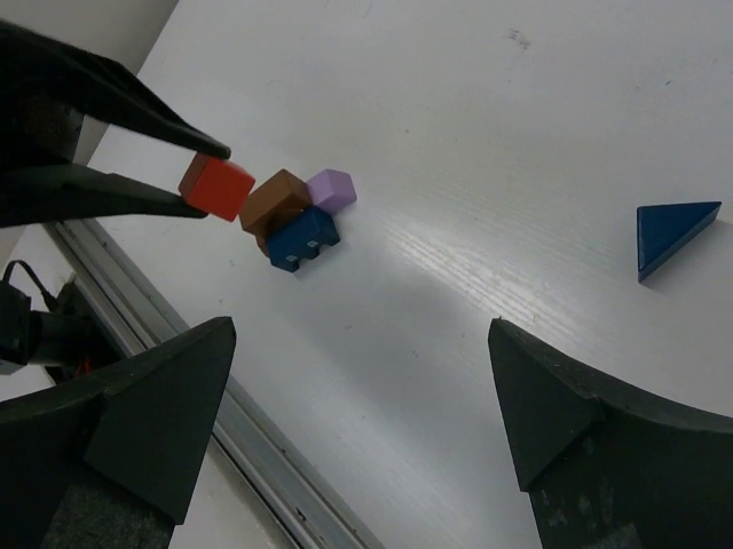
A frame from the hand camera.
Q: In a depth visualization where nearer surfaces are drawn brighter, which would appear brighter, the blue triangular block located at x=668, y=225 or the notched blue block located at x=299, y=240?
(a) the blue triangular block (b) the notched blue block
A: (a)
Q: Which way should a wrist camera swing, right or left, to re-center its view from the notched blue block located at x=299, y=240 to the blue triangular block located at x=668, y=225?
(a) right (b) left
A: (a)
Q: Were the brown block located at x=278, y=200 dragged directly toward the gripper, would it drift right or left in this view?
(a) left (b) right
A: (b)
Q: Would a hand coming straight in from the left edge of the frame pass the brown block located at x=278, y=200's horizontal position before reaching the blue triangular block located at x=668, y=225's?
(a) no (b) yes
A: (b)
